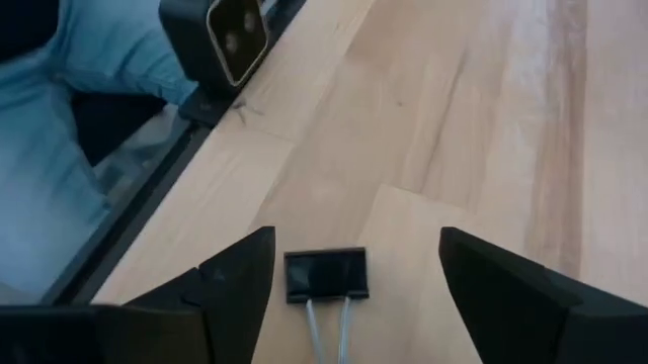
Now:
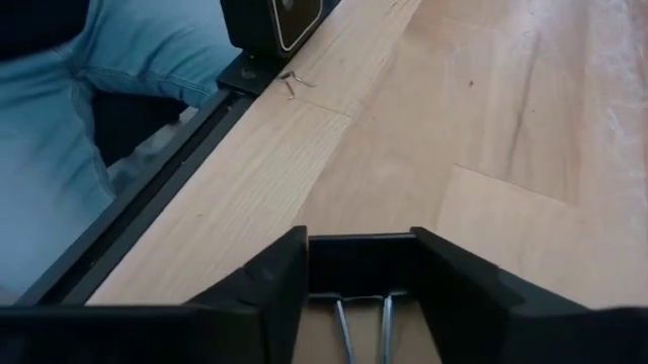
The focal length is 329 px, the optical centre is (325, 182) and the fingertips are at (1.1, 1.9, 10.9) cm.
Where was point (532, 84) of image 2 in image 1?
[453, 102]
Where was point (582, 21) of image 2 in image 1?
[504, 37]
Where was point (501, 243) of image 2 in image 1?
[414, 248]
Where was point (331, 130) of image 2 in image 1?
[277, 156]
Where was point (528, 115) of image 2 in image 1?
[445, 132]
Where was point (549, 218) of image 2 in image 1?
[452, 224]
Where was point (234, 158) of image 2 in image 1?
[200, 184]
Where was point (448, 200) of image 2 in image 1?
[372, 214]
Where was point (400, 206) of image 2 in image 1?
[333, 221]
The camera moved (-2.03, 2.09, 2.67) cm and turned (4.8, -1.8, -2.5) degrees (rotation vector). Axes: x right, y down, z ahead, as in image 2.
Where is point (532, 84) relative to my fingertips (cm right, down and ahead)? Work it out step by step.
In image 1: (453, 102)
Lens distortion: small
Without the rotation = (453, 102) rotated by (-4.8, 1.8, 2.5) degrees = (466, 136)
Shift in x = 466 - 532 = -66 px
Pixels from centre = 466 - 325 = 141 px
Depth = (focal length * move right - pixels from centre * move ahead) / shift = (329 * (-2.03) - 141 * 2.67) / (-66) = (-667.87 - 376.47) / (-66) = -1044.34 / (-66) = 15.8 cm
Right of the camera ~ 10.1 cm
Down from the camera ~ -4.8 cm
Offset = (right, down, depth) - fingertips = (10.1, -4.8, 15.8) - (1.1, 1.9, 10.9) = (9.0, -6.7, 4.9) cm
Would closing now pinch that exact spot? no
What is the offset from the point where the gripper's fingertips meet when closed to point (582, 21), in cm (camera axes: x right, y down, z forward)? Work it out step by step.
In image 1: (504, 37)
Lens distortion: small
Without the rotation = (504, 37) rotated by (-4.8, 1.8, 2.5) degrees = (517, 75)
Shift in x = 517 - 582 = -65 px
Pixels from centre = 517 - 325 = 192 px
Depth = (focal length * move right - pixels from centre * move ahead) / shift = (329 * (-2.03) - 192 * 2.67) / (-65) = (-667.87 - 512.64) / (-65) = -1180.51 / (-65) = 18.2 cm
Right of the camera ~ 14.5 cm
Down from the camera ~ -9.1 cm
Offset = (right, down, depth) - fingertips = (14.5, -9.1, 18.2) - (1.1, 1.9, 10.9) = (13.4, -11.0, 7.3) cm
Would closing now pinch that exact spot? no
